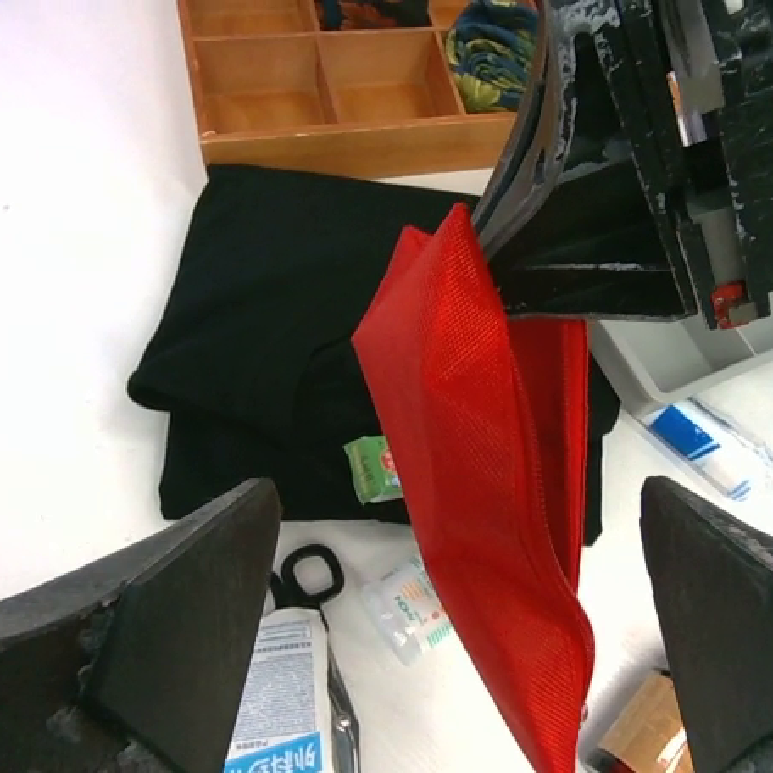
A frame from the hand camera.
[INFO] measured fingertip distance to the hanging pouch at (490, 492): 0.02 meters
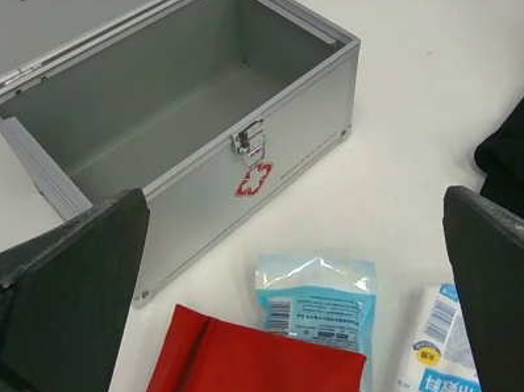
[INFO] measured fingertip distance to the blue packet at (315, 301): 0.25 meters
